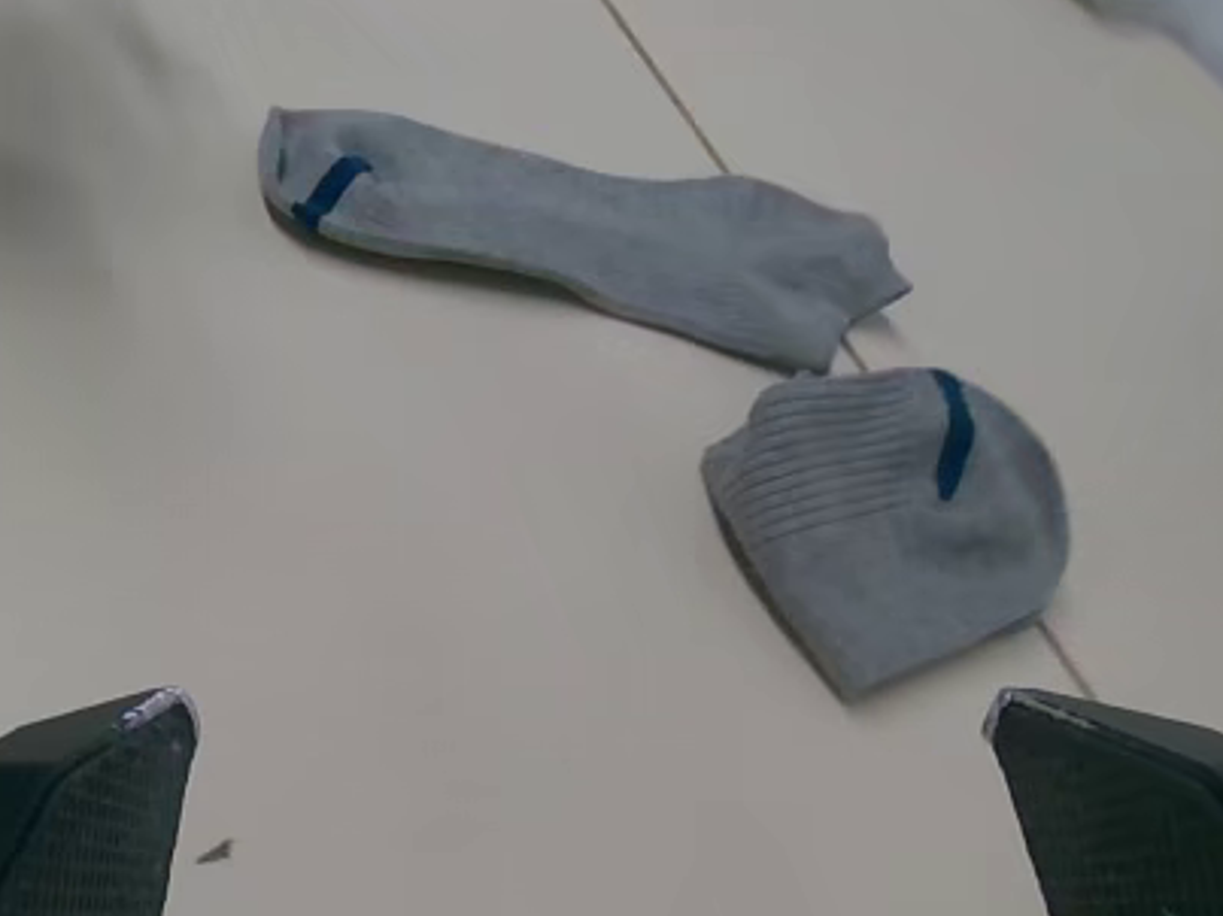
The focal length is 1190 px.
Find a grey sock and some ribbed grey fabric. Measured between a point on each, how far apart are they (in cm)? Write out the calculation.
Grey sock: at (732, 262), depth ≈ 37.2 cm
Ribbed grey fabric: at (887, 505), depth ≈ 30.4 cm
Gap in the image plane ≈ 8.6 cm
Depth gap = 37.2 − 30.4 = 6.8 cm
Distance = √(gap in the image plane² + depth gap²) = √(8.6² + 6.8²) = 11.0 cm
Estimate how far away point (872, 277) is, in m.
0.392
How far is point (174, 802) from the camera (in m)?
0.102
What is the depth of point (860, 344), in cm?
37.9
